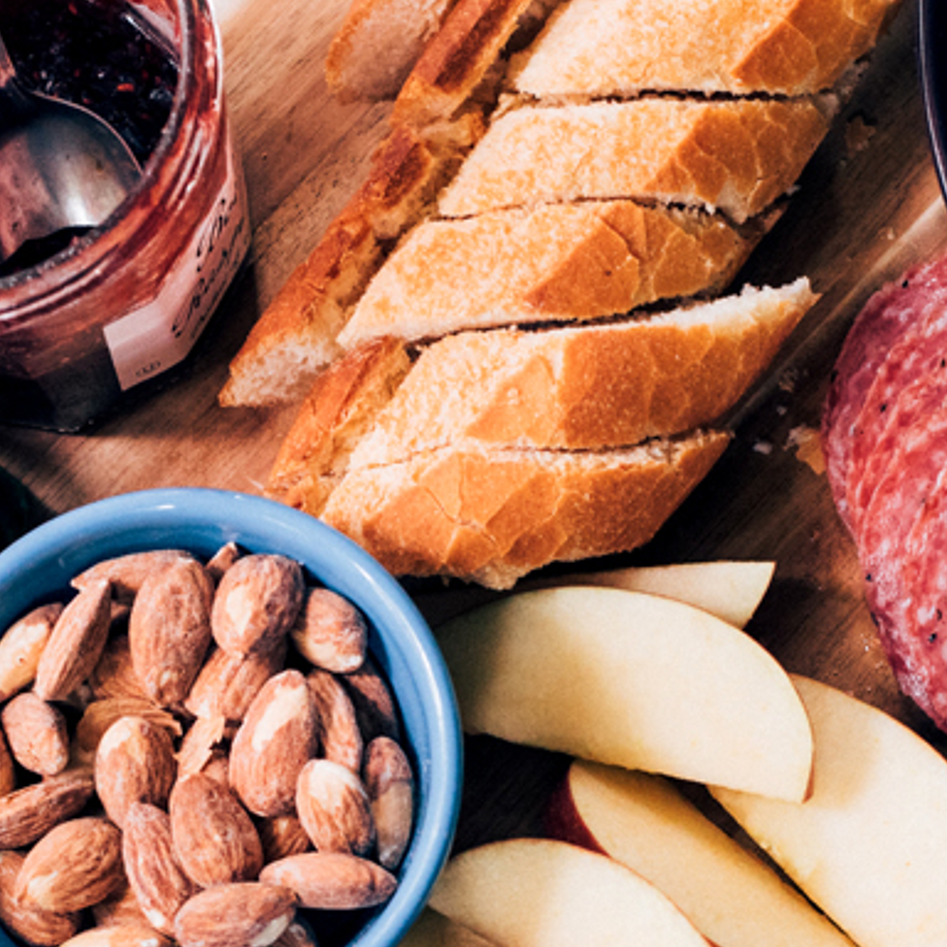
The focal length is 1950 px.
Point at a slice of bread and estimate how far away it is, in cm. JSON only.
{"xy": [585, 381], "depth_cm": 35.8}
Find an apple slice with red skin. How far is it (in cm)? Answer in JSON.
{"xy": [746, 921], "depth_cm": 37.0}
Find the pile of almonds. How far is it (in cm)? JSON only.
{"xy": [188, 775], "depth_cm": 33.9}
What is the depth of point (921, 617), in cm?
37.9
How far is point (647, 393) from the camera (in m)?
0.366
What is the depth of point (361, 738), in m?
0.342
